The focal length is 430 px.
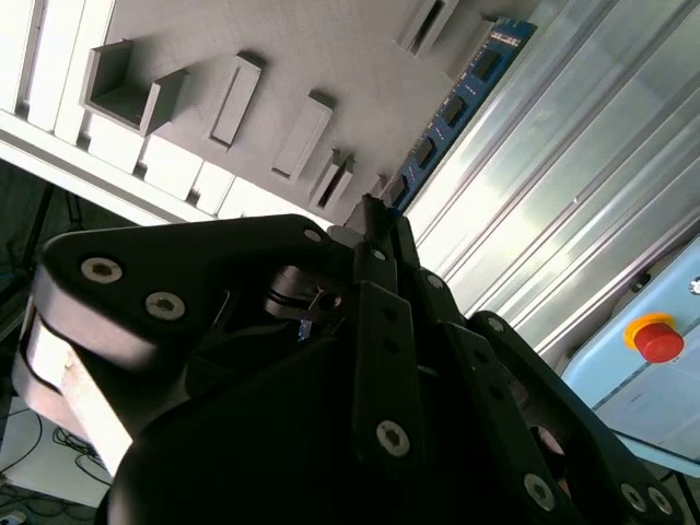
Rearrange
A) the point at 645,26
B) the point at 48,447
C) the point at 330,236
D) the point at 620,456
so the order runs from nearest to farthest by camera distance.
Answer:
1. the point at 620,456
2. the point at 330,236
3. the point at 645,26
4. the point at 48,447

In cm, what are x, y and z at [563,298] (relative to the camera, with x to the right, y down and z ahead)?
(17.6, 3.1, 35.2)

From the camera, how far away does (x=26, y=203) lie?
3.904 feet

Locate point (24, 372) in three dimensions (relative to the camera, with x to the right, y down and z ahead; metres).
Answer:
(-0.059, 0.021, 0.079)

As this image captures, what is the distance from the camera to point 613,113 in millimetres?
275

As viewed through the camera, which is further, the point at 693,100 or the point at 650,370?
the point at 650,370

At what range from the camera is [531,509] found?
0.062 meters

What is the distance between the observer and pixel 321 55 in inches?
10.02

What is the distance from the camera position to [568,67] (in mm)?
261

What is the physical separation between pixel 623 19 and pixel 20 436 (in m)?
2.165

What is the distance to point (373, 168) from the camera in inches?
11.49

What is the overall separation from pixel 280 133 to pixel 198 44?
69 mm

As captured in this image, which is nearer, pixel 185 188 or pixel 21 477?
pixel 185 188

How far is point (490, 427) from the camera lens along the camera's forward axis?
75mm

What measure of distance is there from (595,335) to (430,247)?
15.0 cm

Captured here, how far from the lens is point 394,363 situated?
80 mm

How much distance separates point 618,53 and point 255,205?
0.251 meters

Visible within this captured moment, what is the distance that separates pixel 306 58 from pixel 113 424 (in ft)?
0.788

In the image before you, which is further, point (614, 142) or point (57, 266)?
point (614, 142)

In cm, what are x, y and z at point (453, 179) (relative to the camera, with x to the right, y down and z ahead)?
(7.3, -5.6, 30.1)

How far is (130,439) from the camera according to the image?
61mm

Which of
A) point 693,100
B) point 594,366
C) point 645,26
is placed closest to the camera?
point 645,26
